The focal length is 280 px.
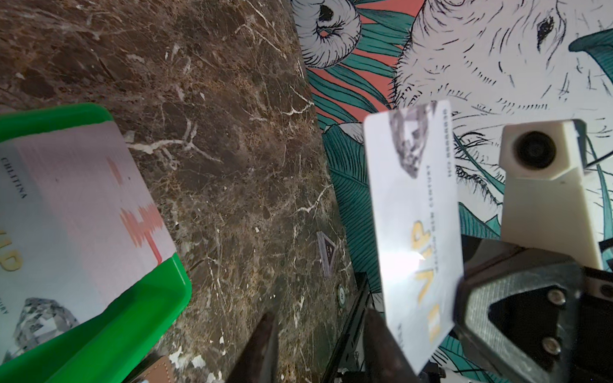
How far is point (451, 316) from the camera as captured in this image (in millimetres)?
118

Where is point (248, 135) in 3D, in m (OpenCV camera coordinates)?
(-0.076, -0.071, 0.371)

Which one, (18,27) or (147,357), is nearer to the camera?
(18,27)

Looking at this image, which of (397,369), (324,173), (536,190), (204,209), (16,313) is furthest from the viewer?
(324,173)

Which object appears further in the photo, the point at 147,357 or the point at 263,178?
the point at 263,178

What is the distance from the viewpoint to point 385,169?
0.083 m

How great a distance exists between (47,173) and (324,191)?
47.3 centimetres

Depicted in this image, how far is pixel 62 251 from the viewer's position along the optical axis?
0.142 meters

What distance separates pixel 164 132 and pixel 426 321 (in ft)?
0.801

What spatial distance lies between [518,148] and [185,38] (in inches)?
12.45

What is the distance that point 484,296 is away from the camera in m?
0.122

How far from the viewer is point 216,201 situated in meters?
0.300

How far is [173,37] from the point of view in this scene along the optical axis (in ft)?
0.917

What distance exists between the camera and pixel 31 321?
0.465ft

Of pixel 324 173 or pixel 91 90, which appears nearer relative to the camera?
pixel 91 90

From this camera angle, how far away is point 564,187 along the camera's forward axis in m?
0.156

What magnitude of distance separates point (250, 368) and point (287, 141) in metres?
0.414

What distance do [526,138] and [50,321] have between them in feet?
0.877

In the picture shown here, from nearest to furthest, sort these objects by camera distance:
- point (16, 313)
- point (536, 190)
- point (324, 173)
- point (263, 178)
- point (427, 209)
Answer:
point (427, 209) < point (16, 313) < point (536, 190) < point (263, 178) < point (324, 173)

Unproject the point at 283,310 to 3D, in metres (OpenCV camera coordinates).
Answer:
(-0.029, 0.138, 0.376)

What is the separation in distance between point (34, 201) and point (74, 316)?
0.055 meters

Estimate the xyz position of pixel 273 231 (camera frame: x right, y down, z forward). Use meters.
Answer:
(-0.043, 0.047, 0.387)

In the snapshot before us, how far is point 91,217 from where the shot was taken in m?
0.153
